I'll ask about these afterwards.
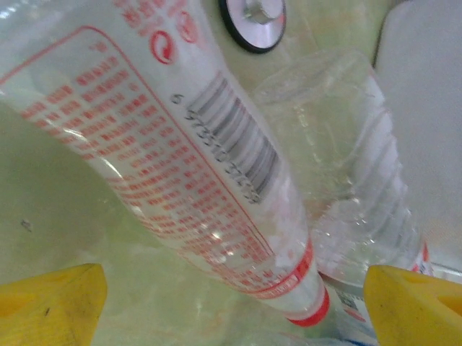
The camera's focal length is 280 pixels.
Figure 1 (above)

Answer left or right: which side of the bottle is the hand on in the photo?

Right

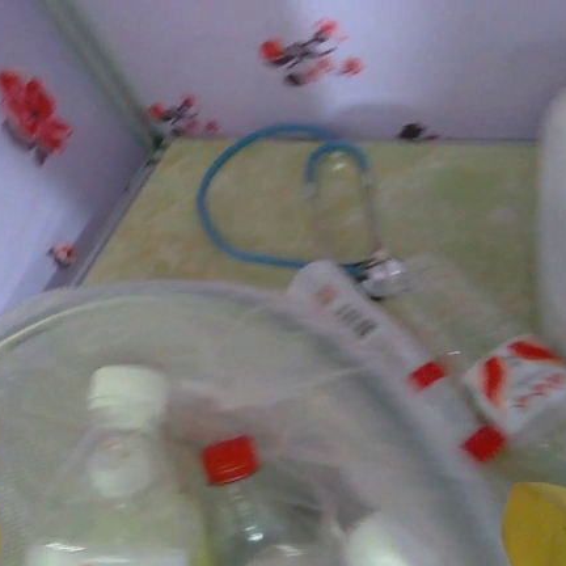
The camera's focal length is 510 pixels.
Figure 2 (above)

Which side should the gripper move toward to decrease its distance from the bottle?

Right

